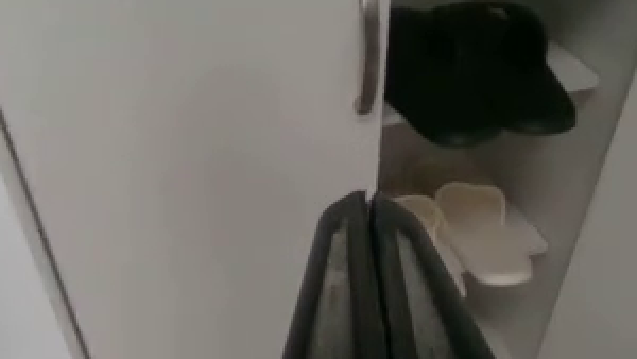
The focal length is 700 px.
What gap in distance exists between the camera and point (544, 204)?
0.86 meters

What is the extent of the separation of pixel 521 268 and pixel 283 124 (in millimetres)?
414

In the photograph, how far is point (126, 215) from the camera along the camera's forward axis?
53.2 cm

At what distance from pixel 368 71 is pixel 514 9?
0.976 ft

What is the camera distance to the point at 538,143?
852 millimetres

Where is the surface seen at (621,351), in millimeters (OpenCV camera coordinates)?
(350, 200, 794)

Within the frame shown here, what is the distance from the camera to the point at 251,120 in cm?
52.2

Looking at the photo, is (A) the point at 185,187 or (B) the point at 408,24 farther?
(B) the point at 408,24

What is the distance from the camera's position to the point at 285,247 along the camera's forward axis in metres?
0.61

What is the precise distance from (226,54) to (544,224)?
0.53 meters

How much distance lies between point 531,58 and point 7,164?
505 mm

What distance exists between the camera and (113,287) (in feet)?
1.86

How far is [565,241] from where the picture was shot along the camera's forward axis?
825 millimetres

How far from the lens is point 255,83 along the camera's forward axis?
1.661 feet

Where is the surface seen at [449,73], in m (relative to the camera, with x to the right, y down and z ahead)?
(0.125, -0.102, 0.691)

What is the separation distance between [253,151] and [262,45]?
0.09m

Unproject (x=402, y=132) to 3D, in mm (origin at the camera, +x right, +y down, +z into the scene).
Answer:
(111, -61, 954)

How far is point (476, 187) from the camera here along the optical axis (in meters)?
0.88

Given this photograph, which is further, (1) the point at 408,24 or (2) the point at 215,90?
(1) the point at 408,24

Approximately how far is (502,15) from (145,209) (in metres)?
0.44
